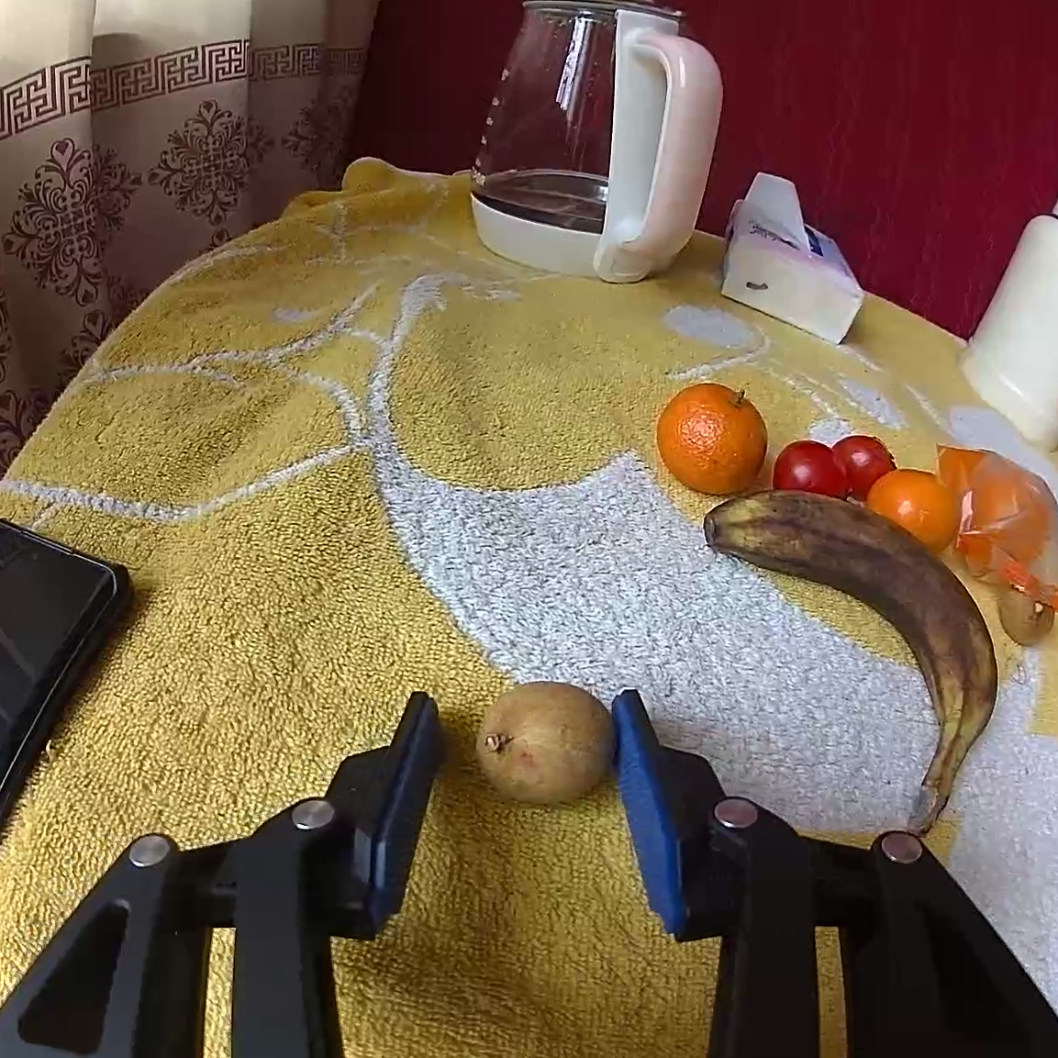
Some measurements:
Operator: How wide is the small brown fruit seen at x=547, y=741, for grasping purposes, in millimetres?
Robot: Roughly 28 millimetres.
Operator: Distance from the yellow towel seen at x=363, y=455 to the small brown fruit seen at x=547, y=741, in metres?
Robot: Roughly 0.112 metres.
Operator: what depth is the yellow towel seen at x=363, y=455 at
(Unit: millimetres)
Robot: Roughly 176 millimetres.
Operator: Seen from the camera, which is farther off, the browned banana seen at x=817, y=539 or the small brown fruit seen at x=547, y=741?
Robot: The browned banana.
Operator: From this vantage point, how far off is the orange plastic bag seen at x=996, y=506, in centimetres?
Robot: Roughly 17.0 centimetres.
